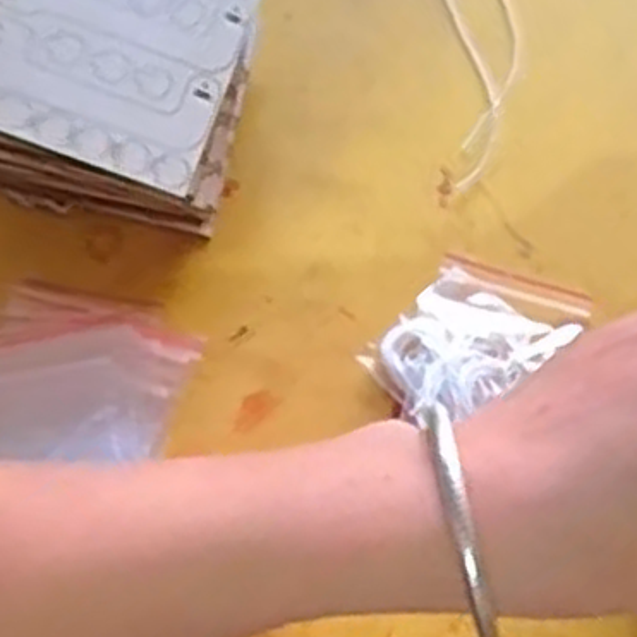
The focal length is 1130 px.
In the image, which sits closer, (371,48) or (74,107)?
(74,107)

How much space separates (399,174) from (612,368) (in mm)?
178

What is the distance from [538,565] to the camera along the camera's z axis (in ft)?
0.943

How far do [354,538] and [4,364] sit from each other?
19.1 centimetres

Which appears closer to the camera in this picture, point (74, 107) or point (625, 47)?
point (74, 107)

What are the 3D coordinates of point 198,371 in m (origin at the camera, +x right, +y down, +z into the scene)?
(-0.045, 0.020, 0.430)

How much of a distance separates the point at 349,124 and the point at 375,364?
0.360ft

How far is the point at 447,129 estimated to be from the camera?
0.463 metres

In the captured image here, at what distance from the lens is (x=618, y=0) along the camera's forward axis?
488 mm

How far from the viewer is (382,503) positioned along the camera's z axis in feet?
0.958

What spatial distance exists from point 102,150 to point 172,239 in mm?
55

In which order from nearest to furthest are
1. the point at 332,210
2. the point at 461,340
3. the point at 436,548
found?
1. the point at 436,548
2. the point at 461,340
3. the point at 332,210

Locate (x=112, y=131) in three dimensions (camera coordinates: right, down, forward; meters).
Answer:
(-0.073, -0.067, 0.417)

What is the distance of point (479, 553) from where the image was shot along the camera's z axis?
0.943 ft

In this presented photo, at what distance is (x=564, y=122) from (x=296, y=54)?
0.118 m

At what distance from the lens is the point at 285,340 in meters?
0.432

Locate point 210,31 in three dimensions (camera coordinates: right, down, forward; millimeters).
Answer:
(-39, -106, 427)

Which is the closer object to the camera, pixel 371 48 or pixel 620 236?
pixel 620 236

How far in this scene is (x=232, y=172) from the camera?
0.464 m

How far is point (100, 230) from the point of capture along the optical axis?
1.531ft

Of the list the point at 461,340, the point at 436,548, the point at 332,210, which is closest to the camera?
the point at 436,548

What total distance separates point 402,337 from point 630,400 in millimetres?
143

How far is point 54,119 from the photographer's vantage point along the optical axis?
0.413 metres
